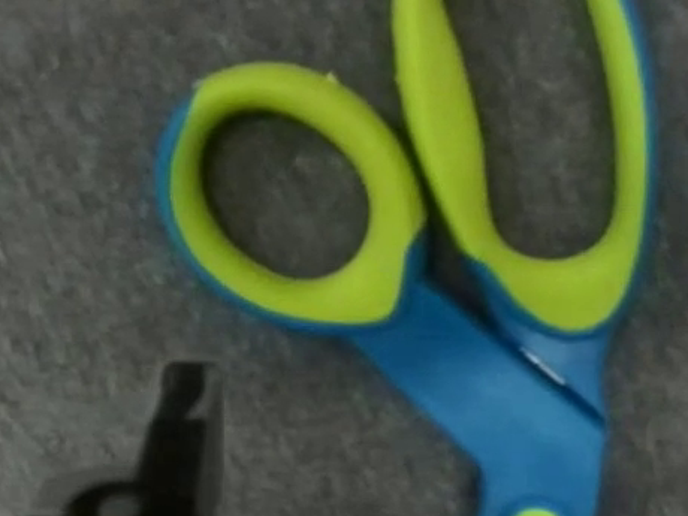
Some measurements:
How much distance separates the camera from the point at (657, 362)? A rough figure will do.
20 cm

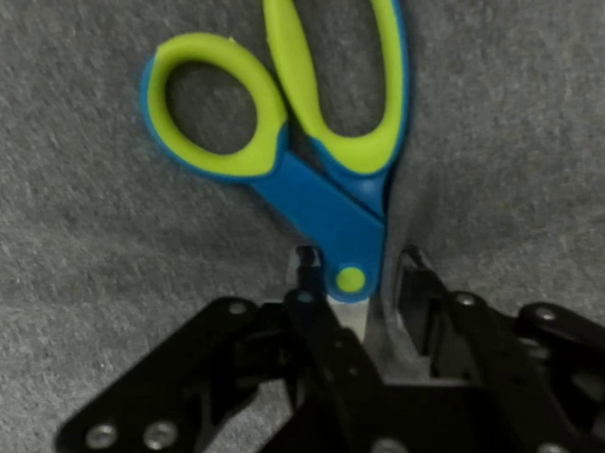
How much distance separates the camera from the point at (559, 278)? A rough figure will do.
18 cm

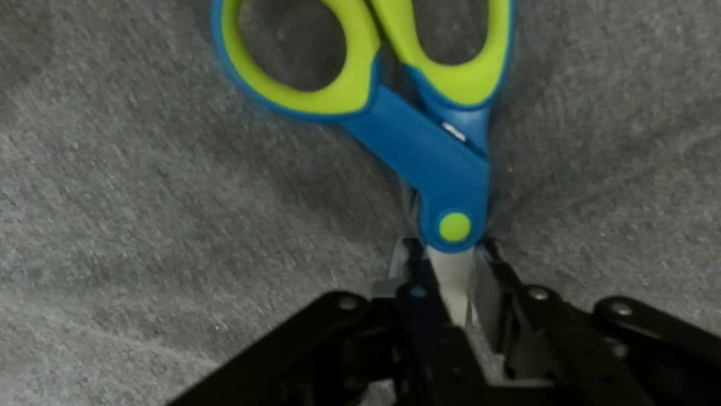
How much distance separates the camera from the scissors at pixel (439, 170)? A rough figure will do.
15 cm

